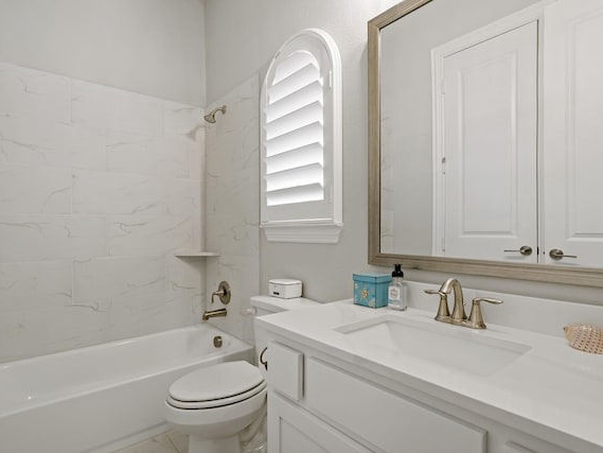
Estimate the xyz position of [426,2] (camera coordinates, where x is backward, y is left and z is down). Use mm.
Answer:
(-1170, -425, -761)

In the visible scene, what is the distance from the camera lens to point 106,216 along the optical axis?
2095 millimetres

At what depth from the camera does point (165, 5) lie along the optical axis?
2.35 metres

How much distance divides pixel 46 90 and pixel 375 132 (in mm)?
1875

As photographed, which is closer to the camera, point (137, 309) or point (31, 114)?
point (31, 114)

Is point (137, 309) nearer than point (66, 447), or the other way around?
point (66, 447)

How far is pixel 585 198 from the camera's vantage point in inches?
33.4

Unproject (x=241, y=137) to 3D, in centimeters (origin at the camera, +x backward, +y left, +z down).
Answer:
(-214, 38, -56)

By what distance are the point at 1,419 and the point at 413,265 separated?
5.70 ft

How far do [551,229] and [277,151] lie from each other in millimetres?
1252

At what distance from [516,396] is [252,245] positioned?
163 cm

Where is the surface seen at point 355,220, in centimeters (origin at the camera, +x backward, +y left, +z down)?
(-144, -23, -3)

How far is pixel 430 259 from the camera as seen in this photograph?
1166 millimetres

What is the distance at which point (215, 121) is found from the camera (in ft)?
7.90

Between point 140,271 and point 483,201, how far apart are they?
204 centimetres

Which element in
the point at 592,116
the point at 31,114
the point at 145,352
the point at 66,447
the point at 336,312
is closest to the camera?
the point at 592,116

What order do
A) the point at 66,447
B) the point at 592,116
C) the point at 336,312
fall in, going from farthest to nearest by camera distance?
the point at 66,447 → the point at 336,312 → the point at 592,116

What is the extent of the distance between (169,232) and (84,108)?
912mm

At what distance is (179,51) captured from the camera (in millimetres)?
2426

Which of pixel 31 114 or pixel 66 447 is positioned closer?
pixel 66 447

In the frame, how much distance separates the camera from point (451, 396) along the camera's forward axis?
1.91 feet

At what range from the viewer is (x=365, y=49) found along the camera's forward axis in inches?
54.5

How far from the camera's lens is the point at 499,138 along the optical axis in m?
1.00
